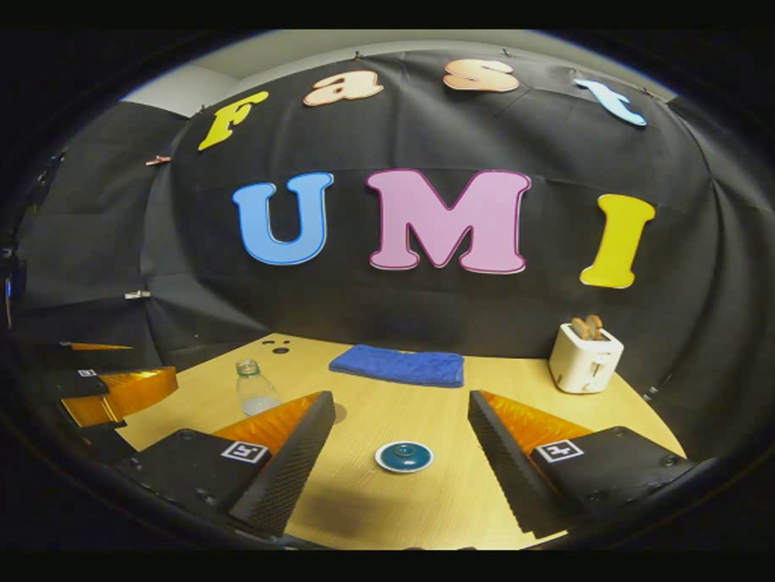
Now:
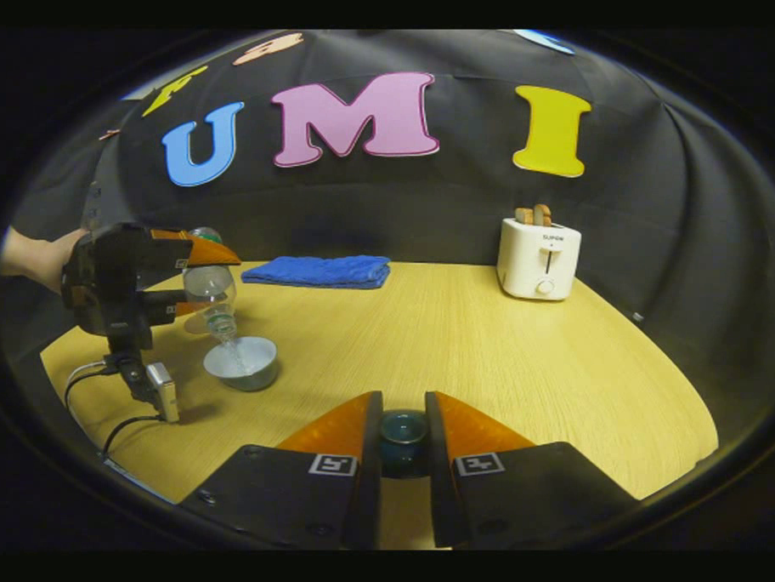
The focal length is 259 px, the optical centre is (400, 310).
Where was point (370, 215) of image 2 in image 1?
[451, 318]
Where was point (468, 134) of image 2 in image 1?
[548, 248]
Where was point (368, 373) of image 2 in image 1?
[481, 466]
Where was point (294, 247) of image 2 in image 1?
[373, 334]
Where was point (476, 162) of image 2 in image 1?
[546, 278]
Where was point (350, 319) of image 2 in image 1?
[453, 422]
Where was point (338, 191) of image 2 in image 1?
[426, 293]
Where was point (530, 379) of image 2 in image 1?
hidden
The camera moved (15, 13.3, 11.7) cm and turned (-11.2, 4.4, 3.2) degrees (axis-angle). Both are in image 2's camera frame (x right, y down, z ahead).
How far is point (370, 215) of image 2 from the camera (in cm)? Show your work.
Match in image 1: (451, 318)
Lens distortion: too large to triangulate
Depth by eye: about 55.0 cm
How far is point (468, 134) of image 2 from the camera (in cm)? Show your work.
Match in image 1: (548, 248)
Lens distortion: too large to triangulate
Depth by eye: about 38.1 cm
